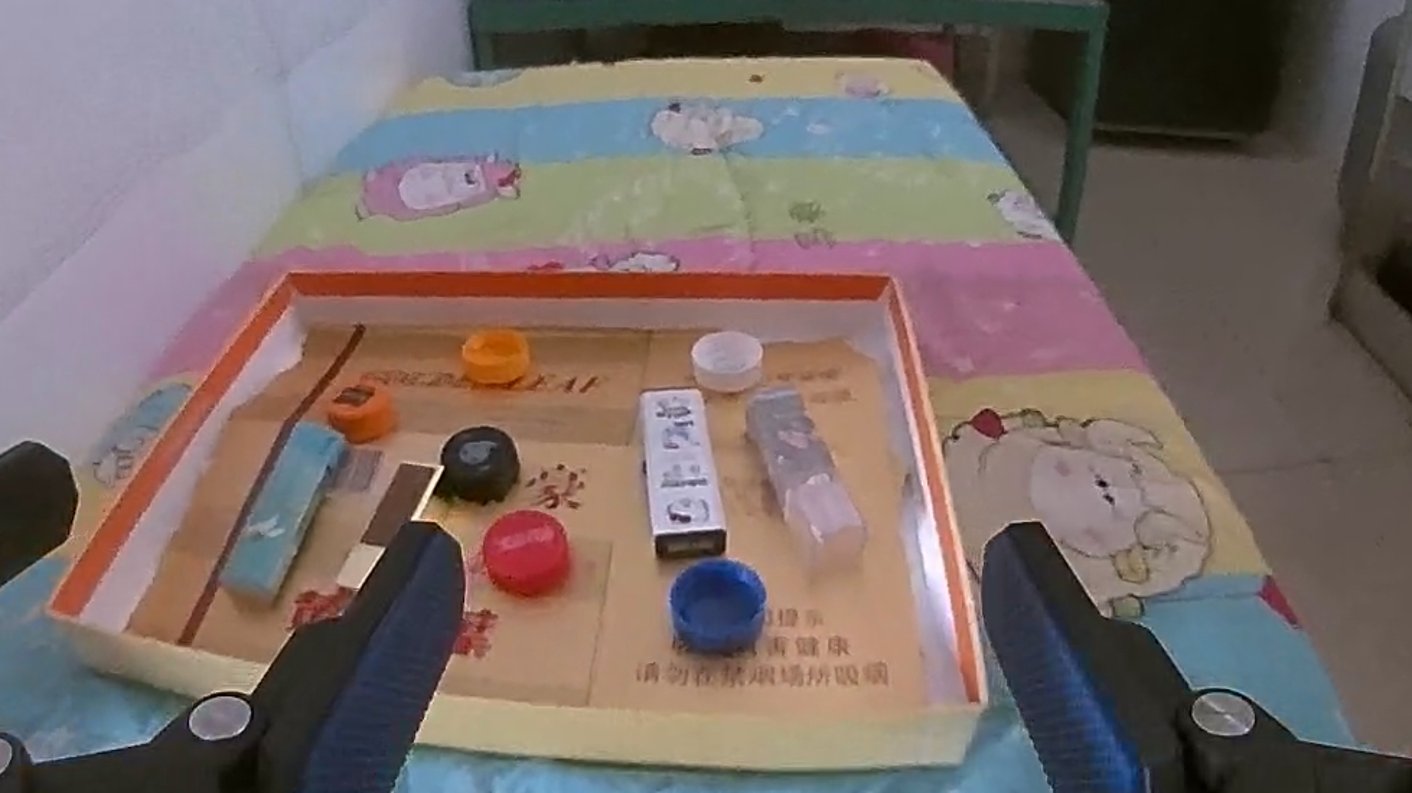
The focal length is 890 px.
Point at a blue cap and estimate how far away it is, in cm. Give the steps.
Pixel: (717, 600)
Edge pixels: (668, 607), (768, 607)
Apparent size = 768 - 668 = 100 px
Actual size: about 3.1 cm
Distance from the camera = focal length * actual size / apparent size = 890 * 3.1 / 100 = 27.6 cm
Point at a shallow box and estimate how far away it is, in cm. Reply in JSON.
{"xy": [867, 443], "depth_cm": 34.5}
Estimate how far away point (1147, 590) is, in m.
0.28
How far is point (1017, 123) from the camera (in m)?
2.11
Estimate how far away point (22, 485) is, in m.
0.11
